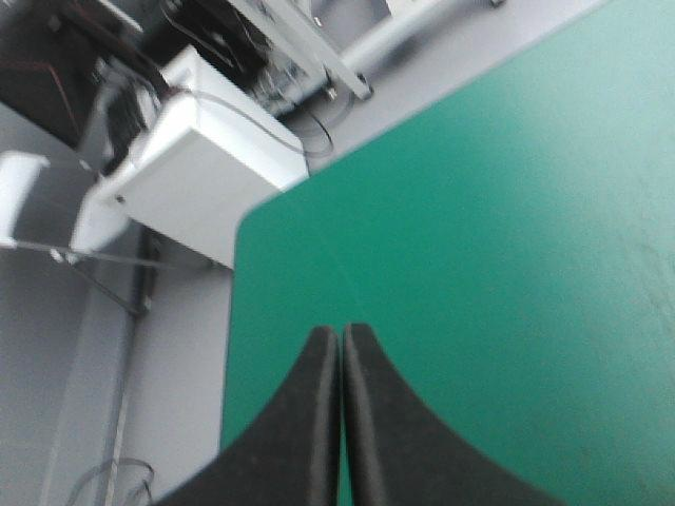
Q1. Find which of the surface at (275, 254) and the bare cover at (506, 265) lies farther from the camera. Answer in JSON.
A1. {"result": "surface at (275, 254)"}

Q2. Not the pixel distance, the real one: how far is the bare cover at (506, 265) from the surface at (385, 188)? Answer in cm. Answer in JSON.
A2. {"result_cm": 16.0}

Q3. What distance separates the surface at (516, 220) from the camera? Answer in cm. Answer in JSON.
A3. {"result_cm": 41.0}

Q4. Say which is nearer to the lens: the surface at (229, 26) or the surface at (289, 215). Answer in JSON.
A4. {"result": "surface at (289, 215)"}

